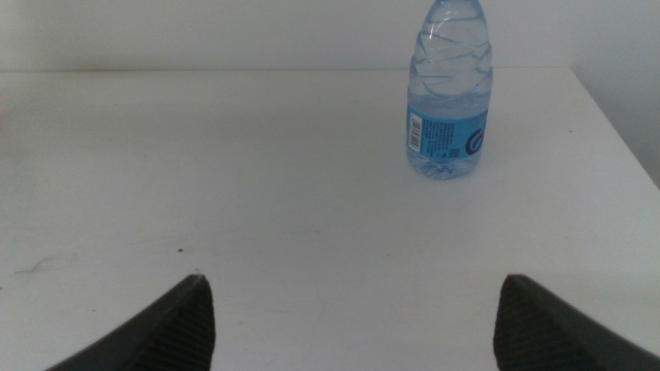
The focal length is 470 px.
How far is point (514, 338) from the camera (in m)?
0.107
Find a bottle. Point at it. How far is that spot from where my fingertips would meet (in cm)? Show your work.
Where the fingertips would meet: at (356, 308), depth: about 11.9 cm
Bottle: at (450, 83), depth: about 35.4 cm
Forward = object depth - fingertip depth = 35.4 - 11.9 = 23.5 cm
Right of the fingertips: about 8.4 cm
Down from the fingertips: about -10.8 cm
Total distance = sqrt(forward^2 + right^2 + down^2) = sqrt(23.5^2 + 8.4^2 + (-10.8)^2) = 27.2 cm
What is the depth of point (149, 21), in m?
0.614
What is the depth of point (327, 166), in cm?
43.3
